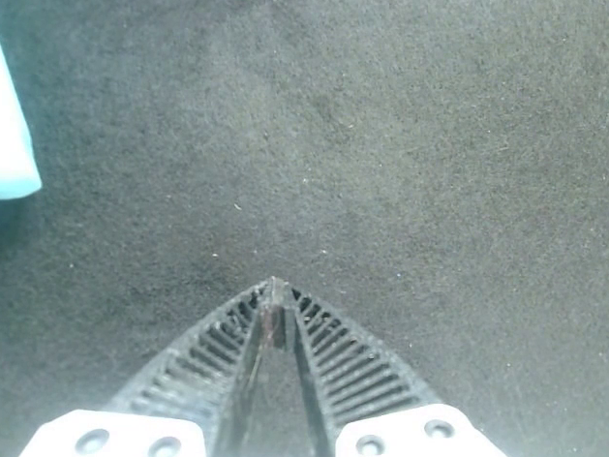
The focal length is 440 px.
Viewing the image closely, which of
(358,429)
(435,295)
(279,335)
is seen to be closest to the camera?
(358,429)

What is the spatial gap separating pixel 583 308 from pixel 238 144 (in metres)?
0.139

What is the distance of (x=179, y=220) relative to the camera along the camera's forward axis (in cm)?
14.4

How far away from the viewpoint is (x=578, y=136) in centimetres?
17.4

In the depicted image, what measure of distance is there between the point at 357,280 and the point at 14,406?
0.109 metres

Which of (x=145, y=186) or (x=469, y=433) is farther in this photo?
(x=145, y=186)

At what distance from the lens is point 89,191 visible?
0.142 meters

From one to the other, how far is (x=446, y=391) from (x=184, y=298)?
92 mm

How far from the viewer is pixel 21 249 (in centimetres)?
13.6

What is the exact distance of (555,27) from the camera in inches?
7.17

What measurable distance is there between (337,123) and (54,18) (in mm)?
103

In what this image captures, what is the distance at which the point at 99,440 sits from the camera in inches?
2.85

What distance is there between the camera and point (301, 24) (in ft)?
0.540

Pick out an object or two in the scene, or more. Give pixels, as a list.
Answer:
- cyan shirt [9,142]

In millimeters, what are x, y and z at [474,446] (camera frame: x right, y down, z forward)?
(29, 37, 73)

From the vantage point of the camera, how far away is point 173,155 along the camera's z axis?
148 millimetres

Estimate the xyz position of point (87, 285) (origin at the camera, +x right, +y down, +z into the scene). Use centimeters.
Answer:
(-6.7, 1.7, 13.6)

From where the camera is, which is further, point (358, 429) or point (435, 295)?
point (435, 295)
